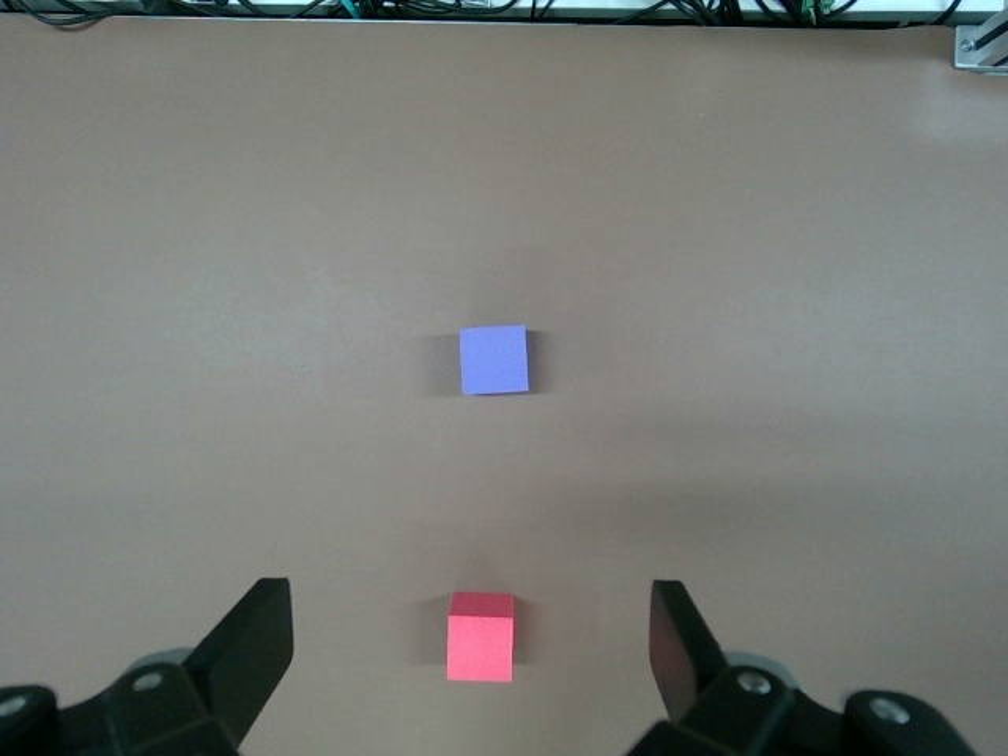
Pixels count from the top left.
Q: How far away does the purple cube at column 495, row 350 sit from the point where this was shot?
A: Approximately 55.7 centimeters.
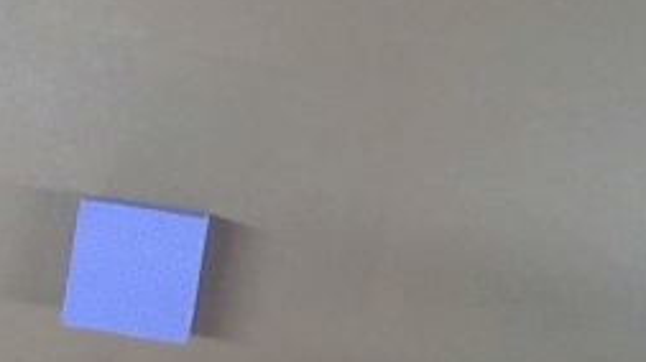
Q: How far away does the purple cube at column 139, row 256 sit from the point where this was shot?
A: Approximately 46.8 centimeters.
